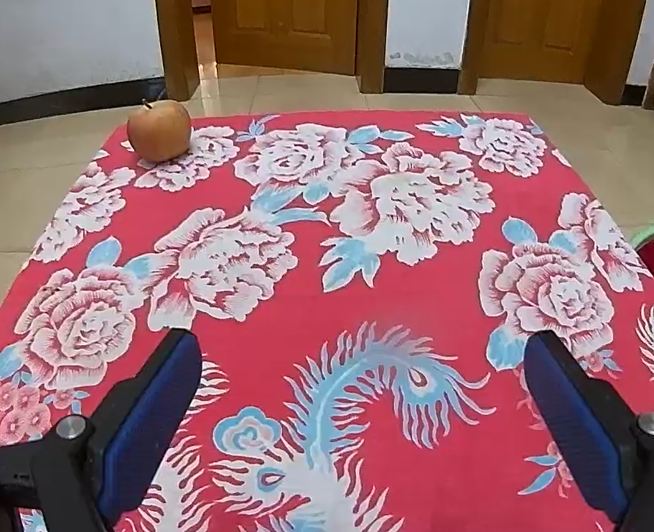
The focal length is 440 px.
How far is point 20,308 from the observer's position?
0.296 meters

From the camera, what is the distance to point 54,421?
9.14 inches

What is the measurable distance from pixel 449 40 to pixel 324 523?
1.933 metres

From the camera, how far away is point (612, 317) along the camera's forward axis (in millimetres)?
284

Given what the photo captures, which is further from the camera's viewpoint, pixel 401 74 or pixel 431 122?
pixel 401 74

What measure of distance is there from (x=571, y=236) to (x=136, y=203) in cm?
40.6

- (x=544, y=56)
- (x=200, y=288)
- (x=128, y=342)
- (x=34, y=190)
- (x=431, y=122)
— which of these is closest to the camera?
(x=128, y=342)

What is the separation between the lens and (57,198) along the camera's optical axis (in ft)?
4.444

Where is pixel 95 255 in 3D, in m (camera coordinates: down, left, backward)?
(-0.004, 0.199, -0.343)

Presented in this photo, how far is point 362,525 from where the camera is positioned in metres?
0.199

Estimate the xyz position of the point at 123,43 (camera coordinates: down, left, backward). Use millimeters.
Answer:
(-937, 921, -1617)

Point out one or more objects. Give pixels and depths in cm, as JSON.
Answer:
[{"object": "red flowered cloth", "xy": [344, 313], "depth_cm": 30.0}, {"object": "apple", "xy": [159, 131], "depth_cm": 41.2}]

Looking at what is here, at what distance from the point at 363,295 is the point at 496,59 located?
2128mm

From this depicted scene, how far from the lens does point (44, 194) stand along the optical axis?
4.507 feet

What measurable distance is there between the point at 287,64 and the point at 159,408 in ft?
7.298

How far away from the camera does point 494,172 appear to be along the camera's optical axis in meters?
0.423

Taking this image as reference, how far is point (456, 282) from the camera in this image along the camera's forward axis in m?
0.318

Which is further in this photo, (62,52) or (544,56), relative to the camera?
(544,56)
